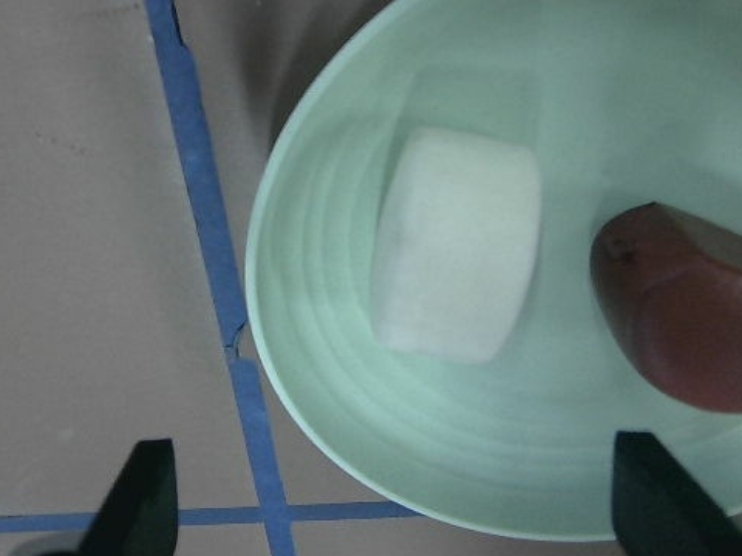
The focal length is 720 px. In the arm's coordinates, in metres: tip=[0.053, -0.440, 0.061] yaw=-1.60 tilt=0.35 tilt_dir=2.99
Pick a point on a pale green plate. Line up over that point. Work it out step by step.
Pale green plate: pixel (608, 56)
Going straight down, the gripper lands at: (383, 289)
Error right in the image ≈ 0.055 m
Error up in the image ≈ 0.074 m
Image right, in the arm's axes = (cos(yaw), sin(yaw)) = (cos(-1.60), sin(-1.60)) = (-0.029, -1.000)
Image up, in the arm's axes = (-sin(yaw), cos(yaw)) = (1.000, -0.029)
Move = error right · image right + error up · image up = 0.055 · (-0.029, -1.000) + 0.074 · (1.000, -0.029) = (0.072, -0.057) m
New position = tip + move = (0.053, -0.440) + (0.072, -0.057) = (0.125, -0.497) m
Distance to move = √(0.072² + (-0.057)²) = 0.092 m
Lined up before the move (within 0.02 m)? 0.092 ≥ 0.02, so no
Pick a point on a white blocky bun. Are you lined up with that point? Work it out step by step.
White blocky bun: pixel (458, 241)
Going straight down, the gripper lands at: (383, 289)
Error right in the image ≈ 0.016 m
Error up in the image ≈ 0.038 m
Image right, in the arm's axes = (cos(yaw), sin(yaw)) = (cos(-1.60), sin(-1.60)) = (-0.029, -1.000)
Image up, in the arm's axes = (-sin(yaw), cos(yaw)) = (1.000, -0.029)
Move = error right · image right + error up · image up = 0.016 · (-0.029, -1.000) + 0.038 · (1.000, -0.029) = (0.038, -0.017) m
New position = tip + move = (0.053, -0.440) + (0.038, -0.017) = (0.091, -0.457) m
Distance to move = √(0.038² + (-0.017)²) = 0.042 m
Lined up (within 0.02 m)? 0.042 ≥ 0.02, so no
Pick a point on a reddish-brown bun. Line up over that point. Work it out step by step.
Reddish-brown bun: pixel (708, 320)
Going straight down, the gripper lands at: (383, 289)
Error right in the image ≈ 0.076 m
Error up in the image ≈ 0.018 m, ignoring height (the point only appears below the landing spot because of the viewpoint)
Image right, in the arm's axes = (cos(yaw), sin(yaw)) = (cos(-1.60), sin(-1.60)) = (-0.029, -1.000)
Image up, in the arm's axes = (-sin(yaw), cos(yaw)) = (1.000, -0.029)
Move = error right · image right + error up · image up = 0.076 · (-0.029, -1.000) + 0.018 · (1.000, -0.029) = (0.016, -0.077) m
New position = tip + move = (0.053, -0.440) + (0.016, -0.077) = (0.069, -0.517) m
Distance to move = √(0.016² + (-0.077)²) = 0.079 m
Lined up before the move (within 0.02 m)? 0.079 ≥ 0.02, so no
